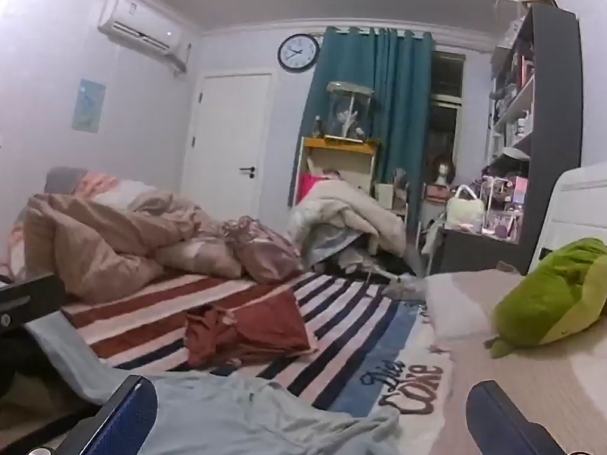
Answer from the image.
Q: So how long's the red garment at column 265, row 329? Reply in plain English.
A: Roughly 0.255m at its longest.
